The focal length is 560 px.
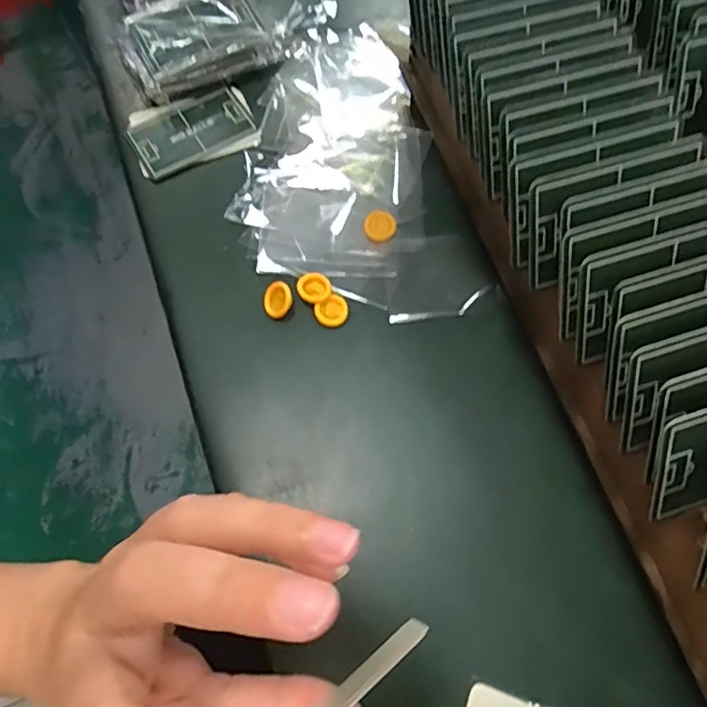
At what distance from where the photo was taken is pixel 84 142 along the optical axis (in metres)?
1.50

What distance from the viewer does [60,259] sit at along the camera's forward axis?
1302 millimetres

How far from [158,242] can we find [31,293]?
1.06 metres

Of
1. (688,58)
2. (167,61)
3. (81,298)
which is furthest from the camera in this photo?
(81,298)

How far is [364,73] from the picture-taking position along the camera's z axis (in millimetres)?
462

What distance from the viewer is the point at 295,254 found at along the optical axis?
1.179 feet

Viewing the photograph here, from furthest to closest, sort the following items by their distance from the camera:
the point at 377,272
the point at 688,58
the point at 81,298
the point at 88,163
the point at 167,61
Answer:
the point at 88,163 → the point at 81,298 → the point at 167,61 → the point at 377,272 → the point at 688,58

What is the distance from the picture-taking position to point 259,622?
11.5 centimetres

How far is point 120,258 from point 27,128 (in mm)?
571

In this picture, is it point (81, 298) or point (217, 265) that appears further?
point (81, 298)

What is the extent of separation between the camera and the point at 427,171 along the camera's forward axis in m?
0.37

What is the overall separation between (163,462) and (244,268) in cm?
82.5

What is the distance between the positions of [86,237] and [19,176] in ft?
1.17

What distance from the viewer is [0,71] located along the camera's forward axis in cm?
167.4

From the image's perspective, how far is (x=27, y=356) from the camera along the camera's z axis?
121.1cm

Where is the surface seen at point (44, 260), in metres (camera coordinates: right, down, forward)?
(-0.711, -0.213, 1.305)

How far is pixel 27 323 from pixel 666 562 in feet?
4.32

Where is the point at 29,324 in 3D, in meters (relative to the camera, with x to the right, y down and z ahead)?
(-0.707, -0.062, 1.235)

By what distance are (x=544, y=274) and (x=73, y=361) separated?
1171mm

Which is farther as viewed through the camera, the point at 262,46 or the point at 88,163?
the point at 88,163

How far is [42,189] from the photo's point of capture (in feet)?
4.63

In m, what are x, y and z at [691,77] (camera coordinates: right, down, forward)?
(0.169, -0.137, 0.277)

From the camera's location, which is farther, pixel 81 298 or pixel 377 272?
pixel 81 298
